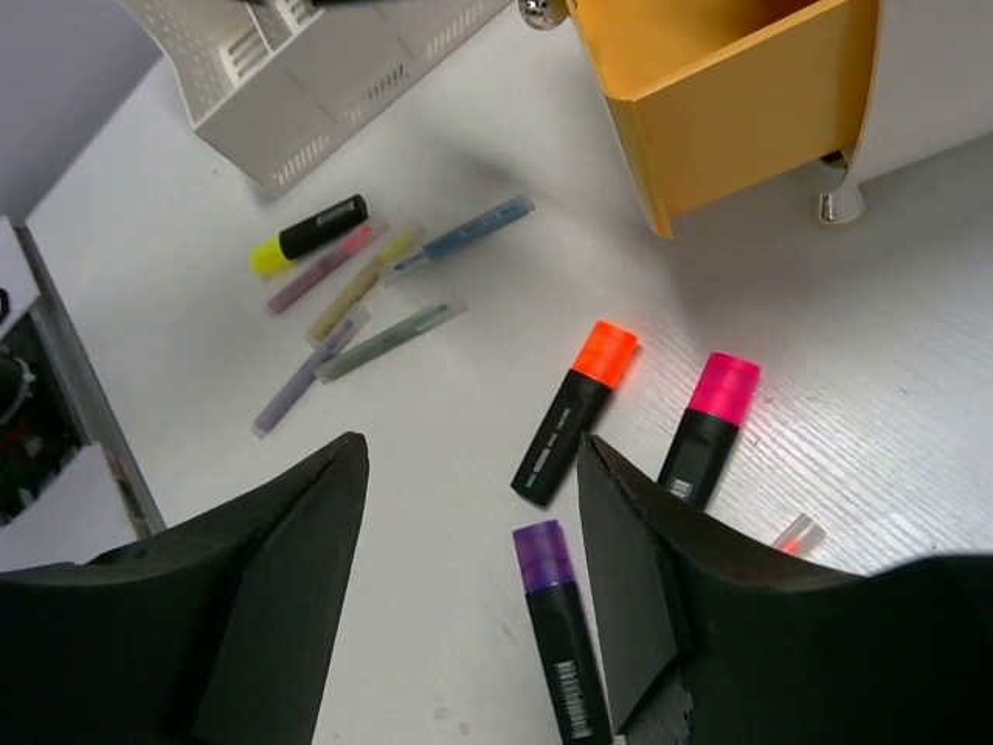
Q: Would a small pan to the right move the pink-capped highlighter at pixel x=711, y=419 closer to the edge of the picture?
A: No.
Q: Turn this picture through a full turn: is the pink-capped highlighter at pixel x=711, y=419 then on the left or right of it?
A: Right.
